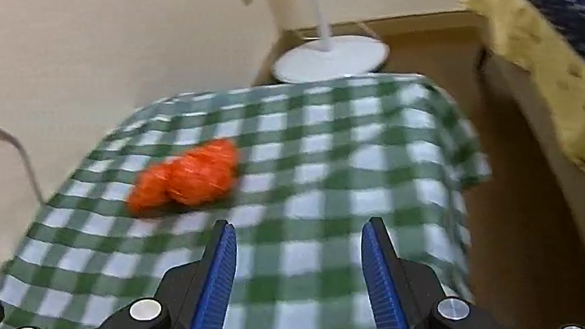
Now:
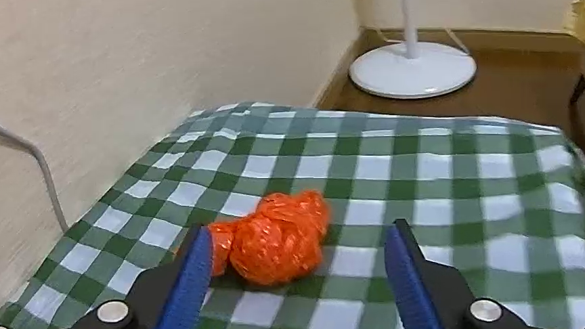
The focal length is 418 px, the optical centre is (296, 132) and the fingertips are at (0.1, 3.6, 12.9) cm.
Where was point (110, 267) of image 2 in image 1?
[82, 219]
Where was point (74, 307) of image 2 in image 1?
[57, 249]
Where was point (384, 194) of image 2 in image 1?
[280, 138]
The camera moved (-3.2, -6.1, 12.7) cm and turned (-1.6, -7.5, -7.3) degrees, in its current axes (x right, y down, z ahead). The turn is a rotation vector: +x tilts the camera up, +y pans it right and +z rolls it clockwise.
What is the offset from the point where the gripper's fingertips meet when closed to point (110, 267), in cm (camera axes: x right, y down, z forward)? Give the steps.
Match in image 1: (82, 219)
Lens distortion: too large to triangulate
Depth ≈ 32.6 cm
Right of the camera ≈ -16.3 cm
Down from the camera ≈ 11.9 cm
From the fingertips = (right, down, depth) - fingertips = (-16.3, 11.9, 32.6) - (0.1, 3.6, 12.9) = (-16.4, 8.3, 19.7) cm
Would closing now pinch that exact spot? no
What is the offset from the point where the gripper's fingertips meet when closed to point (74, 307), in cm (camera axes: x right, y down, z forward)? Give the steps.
Match in image 1: (57, 249)
Lens distortion: too large to triangulate
Depth ≈ 28.6 cm
Right of the camera ≈ -18.3 cm
Down from the camera ≈ 14.4 cm
From the fingertips = (right, down, depth) - fingertips = (-18.3, 14.4, 28.6) - (0.1, 3.6, 12.9) = (-18.4, 10.8, 15.7) cm
Would closing now pinch that exact spot? no
